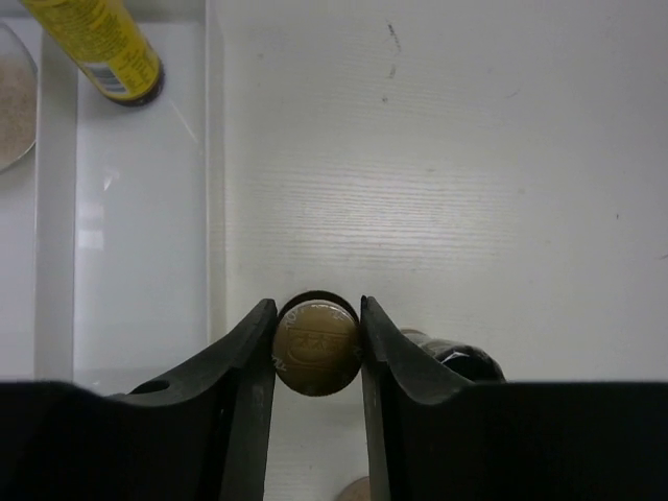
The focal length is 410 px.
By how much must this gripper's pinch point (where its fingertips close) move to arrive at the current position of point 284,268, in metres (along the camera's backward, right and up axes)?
(-0.125, -0.029, 0.009)

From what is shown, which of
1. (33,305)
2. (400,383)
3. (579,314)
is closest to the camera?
(400,383)

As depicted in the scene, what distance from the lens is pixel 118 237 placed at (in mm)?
265

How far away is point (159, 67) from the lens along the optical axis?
26.3cm

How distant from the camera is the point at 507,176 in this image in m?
0.29

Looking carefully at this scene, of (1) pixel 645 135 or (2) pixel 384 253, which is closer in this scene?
(2) pixel 384 253

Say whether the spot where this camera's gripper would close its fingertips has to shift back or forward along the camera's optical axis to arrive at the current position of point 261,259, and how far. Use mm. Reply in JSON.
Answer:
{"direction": "forward", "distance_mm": 124}

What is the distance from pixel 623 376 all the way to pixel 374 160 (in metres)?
0.23

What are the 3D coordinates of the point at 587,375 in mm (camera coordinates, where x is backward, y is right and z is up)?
(-283, 174, -84)

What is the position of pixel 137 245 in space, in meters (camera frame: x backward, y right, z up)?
(-0.266, -0.129, 0.005)

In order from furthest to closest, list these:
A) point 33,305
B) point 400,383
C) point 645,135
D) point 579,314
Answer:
point 645,135
point 579,314
point 33,305
point 400,383

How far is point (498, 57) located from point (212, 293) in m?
0.27

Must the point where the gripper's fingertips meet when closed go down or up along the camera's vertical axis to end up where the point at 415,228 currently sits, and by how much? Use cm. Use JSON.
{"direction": "up", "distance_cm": 3.7}

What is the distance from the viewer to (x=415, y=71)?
298 mm

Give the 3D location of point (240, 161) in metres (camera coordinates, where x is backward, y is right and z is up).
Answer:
(-0.279, -0.065, 0.062)

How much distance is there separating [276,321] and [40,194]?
0.692 ft

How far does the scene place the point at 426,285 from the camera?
281mm

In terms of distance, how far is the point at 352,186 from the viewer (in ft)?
0.93

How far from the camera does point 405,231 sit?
0.932ft

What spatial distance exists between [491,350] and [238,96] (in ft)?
0.81

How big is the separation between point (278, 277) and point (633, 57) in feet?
1.04

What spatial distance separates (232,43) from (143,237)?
148mm

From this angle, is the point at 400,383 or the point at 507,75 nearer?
the point at 400,383

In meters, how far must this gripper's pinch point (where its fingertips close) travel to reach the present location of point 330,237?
0.13

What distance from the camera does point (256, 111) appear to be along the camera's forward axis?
283 mm

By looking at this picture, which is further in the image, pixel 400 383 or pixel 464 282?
pixel 464 282

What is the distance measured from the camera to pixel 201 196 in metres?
0.27
